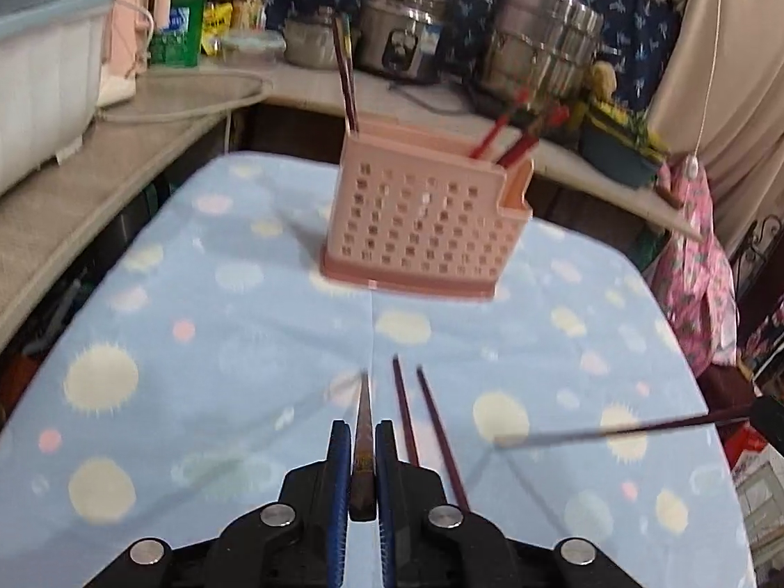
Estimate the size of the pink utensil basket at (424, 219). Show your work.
Physical size ≈ 15.8 cm
Opposite edges: (414, 293), (446, 134)
Apparent size = √((446 − 414)² + (293 − 134)²) = 162 px
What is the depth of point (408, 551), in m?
0.07
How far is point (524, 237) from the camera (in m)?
0.56
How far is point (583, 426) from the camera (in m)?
0.34
